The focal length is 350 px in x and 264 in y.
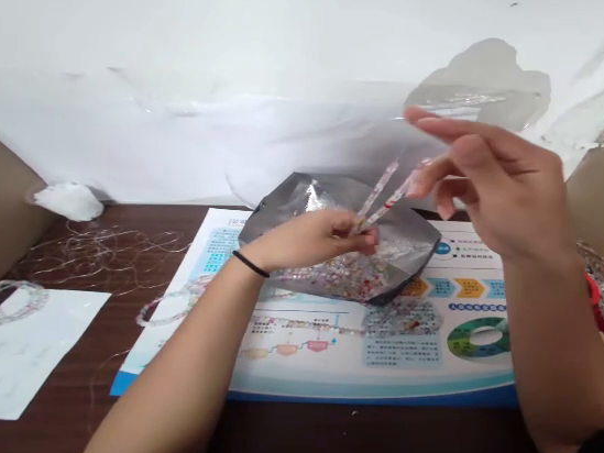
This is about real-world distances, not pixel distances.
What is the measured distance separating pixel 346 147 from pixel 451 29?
18.0 centimetres

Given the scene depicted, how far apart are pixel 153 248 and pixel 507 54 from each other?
1.630 ft

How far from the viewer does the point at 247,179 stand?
1.466 ft

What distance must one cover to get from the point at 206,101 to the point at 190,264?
0.257m

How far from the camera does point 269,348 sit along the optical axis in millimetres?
394

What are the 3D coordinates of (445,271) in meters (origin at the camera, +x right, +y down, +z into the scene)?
(0.180, 0.077, 0.424)

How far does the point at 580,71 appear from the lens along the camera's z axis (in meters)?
0.262

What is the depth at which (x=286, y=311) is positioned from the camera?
0.418 meters

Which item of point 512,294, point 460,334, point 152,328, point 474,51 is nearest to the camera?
point 512,294

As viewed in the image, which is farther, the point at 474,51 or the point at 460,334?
the point at 460,334

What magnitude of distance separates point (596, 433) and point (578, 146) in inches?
14.13

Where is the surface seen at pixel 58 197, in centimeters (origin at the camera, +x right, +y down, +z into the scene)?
(-30.1, -5.2, 51.9)

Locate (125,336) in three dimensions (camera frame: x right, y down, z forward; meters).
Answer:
(-0.179, 0.150, 0.431)

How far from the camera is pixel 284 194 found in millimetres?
450

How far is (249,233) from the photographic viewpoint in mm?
443

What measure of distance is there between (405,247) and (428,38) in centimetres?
30.0

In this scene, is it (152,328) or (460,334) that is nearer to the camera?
(460,334)

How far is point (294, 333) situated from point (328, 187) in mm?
246

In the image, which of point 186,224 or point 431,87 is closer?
point 431,87

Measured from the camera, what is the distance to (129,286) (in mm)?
474

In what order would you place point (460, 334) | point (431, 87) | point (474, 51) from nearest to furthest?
1. point (474, 51)
2. point (431, 87)
3. point (460, 334)

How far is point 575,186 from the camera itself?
38.8 cm

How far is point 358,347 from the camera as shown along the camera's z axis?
37.8cm
